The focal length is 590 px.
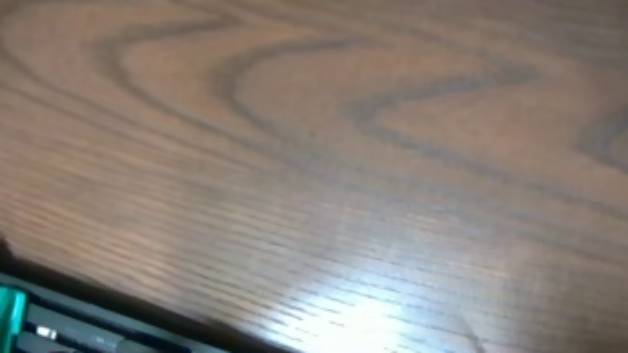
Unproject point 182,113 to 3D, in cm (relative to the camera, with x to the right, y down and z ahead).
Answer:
(-8.8, -4.3, 41.0)

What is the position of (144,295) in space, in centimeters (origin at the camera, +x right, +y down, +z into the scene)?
(-11.5, 8.2, 41.5)

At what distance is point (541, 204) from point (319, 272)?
14.1cm

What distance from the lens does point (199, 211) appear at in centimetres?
40.3

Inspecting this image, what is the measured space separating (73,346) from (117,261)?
0.205 feet

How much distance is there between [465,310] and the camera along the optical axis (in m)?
0.342

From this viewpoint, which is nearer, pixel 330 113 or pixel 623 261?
pixel 623 261

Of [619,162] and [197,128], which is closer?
[619,162]

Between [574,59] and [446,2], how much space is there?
8.2 centimetres

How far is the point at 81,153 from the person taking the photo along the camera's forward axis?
0.437 m

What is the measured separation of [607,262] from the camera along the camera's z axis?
1.037ft

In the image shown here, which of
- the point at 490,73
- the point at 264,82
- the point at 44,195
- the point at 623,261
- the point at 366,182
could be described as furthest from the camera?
the point at 44,195

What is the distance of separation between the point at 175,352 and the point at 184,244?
70 millimetres

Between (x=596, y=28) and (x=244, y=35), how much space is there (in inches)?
8.59

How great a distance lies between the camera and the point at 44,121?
0.448m

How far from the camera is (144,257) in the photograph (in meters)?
0.416

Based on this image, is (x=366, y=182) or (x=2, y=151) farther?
(x=2, y=151)

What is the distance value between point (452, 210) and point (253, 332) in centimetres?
15.1

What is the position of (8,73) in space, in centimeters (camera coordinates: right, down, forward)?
(-22.8, -7.7, 46.1)

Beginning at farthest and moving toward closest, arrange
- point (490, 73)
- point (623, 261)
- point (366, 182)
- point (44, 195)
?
1. point (44, 195)
2. point (366, 182)
3. point (490, 73)
4. point (623, 261)

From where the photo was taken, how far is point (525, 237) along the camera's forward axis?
33.2 cm

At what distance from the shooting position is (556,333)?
324 mm

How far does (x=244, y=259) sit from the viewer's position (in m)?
0.391
